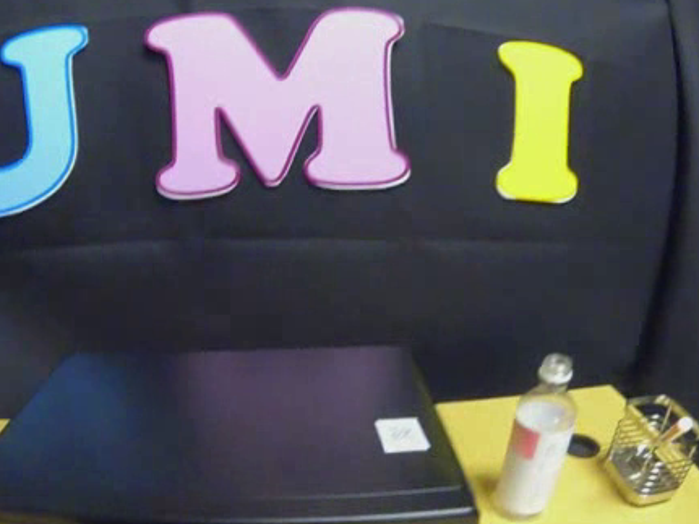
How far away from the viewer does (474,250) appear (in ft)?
2.657

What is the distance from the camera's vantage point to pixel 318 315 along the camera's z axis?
77.7 centimetres

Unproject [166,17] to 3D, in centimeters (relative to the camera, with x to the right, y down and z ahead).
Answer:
(-23.8, -41.3, 65.3)

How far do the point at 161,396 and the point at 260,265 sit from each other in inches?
15.64

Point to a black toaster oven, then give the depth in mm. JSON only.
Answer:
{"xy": [216, 458], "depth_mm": 286}

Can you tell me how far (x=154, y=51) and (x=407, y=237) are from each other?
47.7cm

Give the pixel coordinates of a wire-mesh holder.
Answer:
(654,448)

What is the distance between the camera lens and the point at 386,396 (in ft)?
1.216

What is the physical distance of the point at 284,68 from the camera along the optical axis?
701mm

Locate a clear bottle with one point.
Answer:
[536, 438]

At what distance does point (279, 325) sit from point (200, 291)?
13.0 centimetres

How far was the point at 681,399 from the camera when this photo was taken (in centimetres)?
87.8

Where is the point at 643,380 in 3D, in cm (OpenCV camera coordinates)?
(61.1, 24.4, 94.8)

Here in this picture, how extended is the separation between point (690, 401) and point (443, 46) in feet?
2.799

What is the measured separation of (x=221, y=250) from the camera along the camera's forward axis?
0.731 meters

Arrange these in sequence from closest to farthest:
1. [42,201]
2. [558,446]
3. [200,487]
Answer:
[200,487] < [558,446] < [42,201]

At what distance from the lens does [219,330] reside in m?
0.751

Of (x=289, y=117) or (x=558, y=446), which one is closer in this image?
(x=558, y=446)

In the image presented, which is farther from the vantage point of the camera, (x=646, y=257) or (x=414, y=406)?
(x=646, y=257)

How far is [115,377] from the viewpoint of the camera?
1.304 ft
